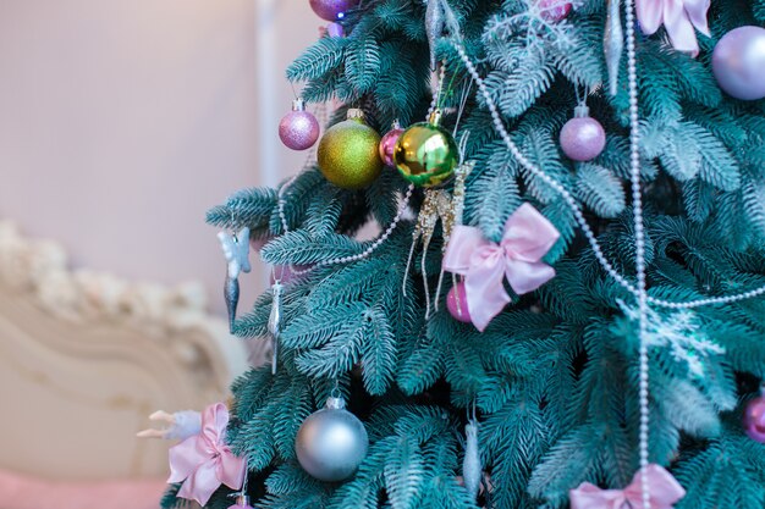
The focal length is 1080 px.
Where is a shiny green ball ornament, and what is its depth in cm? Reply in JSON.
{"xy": [350, 153], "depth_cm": 109.5}
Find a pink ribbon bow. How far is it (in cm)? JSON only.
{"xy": [501, 261], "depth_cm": 97.8}
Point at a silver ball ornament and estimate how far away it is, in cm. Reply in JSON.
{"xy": [331, 442], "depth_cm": 101.7}
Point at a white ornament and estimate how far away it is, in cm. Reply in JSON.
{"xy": [235, 267], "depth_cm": 115.6}
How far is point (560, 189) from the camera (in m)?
0.98
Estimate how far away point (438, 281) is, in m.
1.10
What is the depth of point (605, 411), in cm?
98.0
